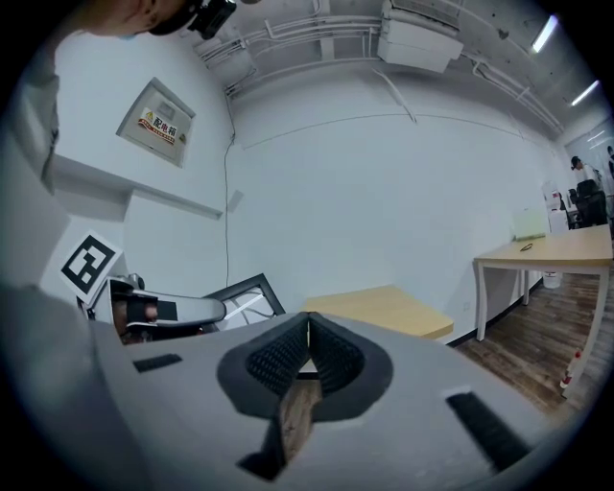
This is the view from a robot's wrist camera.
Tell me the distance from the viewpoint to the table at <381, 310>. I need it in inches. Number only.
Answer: 22
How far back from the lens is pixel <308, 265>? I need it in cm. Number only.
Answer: 100
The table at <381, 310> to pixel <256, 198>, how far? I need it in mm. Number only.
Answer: 1136
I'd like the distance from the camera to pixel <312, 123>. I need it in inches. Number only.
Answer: 42
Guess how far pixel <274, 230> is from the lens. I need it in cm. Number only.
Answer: 106
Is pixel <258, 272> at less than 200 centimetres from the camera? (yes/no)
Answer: Yes
